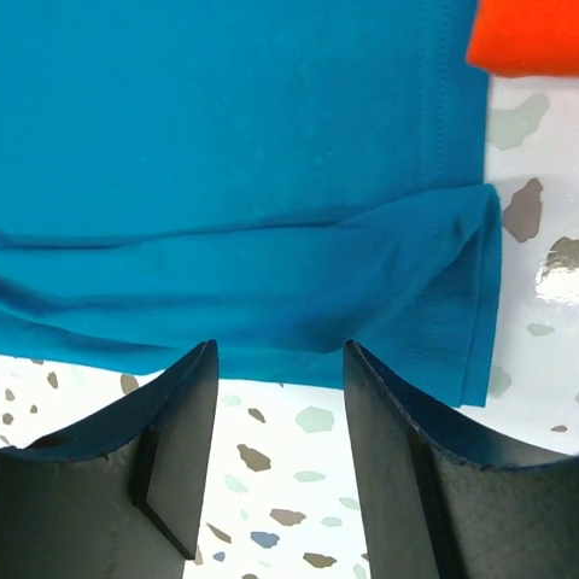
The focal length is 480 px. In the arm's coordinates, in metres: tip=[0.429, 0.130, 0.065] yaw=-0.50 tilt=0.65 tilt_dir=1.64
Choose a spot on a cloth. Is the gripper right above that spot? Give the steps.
Cloth: pixel (130, 181)
Going straight down, the gripper lands at: (322, 307)
Offset right in the picture ≈ -0.092 m
Offset up in the picture ≈ 0.045 m
Picture right, in the arm's axes = (cos(yaw), sin(yaw)) = (cos(-0.50), sin(-0.50)) = (0.878, -0.479)
Picture up, in the arm's axes = (-sin(yaw), cos(yaw)) = (0.479, 0.878)
Move = offset right × picture right + offset up × picture up = -0.092 × (0.878, -0.479) + 0.045 × (0.479, 0.878) = (-0.059, 0.084) m
Goal = tip + move = (0.429, 0.130) + (-0.059, 0.084) = (0.370, 0.214) m
Length of the move = √((-0.059)² + 0.084²) = 0.103 m
Lined up (within 0.02 m)? 0.103 ≥ 0.02, so no
